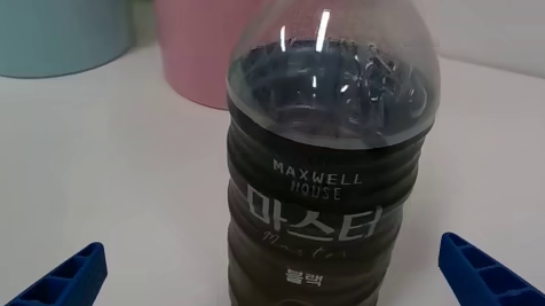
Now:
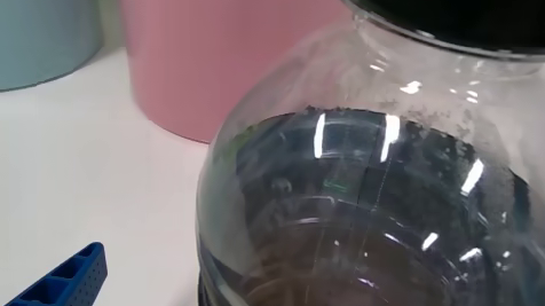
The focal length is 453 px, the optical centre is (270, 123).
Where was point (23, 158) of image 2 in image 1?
[80, 122]
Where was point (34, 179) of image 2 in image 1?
[91, 136]
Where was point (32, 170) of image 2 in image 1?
[88, 130]
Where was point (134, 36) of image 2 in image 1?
[165, 24]
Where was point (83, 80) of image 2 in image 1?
[121, 67]
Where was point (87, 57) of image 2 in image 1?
[123, 49]
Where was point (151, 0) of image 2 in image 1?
out of view
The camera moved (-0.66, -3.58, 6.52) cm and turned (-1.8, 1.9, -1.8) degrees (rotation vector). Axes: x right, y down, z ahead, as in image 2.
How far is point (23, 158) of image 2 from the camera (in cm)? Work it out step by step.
Same point in image 1: (80, 122)
Lens distortion: small
With the camera's turn undone = (80, 122) rotated by (1.8, -1.9, 1.8) degrees = (62, 101)
Parallax in y = 101 − 158 = -57 px
Pixels from centre = 101 − 123 = -22 px
Depth = (focal length × move down − pixels from centre × move ahead) / parallax = (453 × (-3.58) − (-22) × 6.52) / (-57) = (-1621.74 − (-143.44)) / (-57) = -1478.3 / (-57) = 25.9 cm
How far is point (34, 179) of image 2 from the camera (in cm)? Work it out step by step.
Same point in image 1: (91, 136)
Lens distortion: small
With the camera's turn undone = (91, 136) rotated by (1.8, -1.9, 1.8) degrees = (73, 116)
Parallax in y = 116 − 179 = -63 px
Pixels from centre = 116 − 123 = -7 px
Depth = (focal length × move down − pixels from centre × move ahead) / parallax = (453 × (-3.58) − (-7) × 6.52) / (-63) = (-1621.74 − (-45.64)) / (-63) = -1576.1 / (-63) = 25.0 cm
